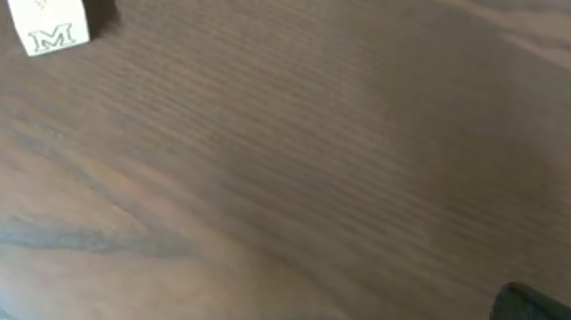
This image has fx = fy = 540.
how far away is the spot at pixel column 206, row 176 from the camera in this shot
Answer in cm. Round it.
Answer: Maybe 25 cm.
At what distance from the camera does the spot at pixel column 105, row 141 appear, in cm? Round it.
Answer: Roughly 24 cm.
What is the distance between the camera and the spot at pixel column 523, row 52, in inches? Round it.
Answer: Roughly 13 in from the viewpoint.
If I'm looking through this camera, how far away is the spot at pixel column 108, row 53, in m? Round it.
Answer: Around 0.25 m.
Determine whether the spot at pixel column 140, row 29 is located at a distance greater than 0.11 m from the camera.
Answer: Yes
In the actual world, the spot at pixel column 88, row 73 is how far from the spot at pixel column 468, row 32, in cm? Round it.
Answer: Around 21 cm, point to point.
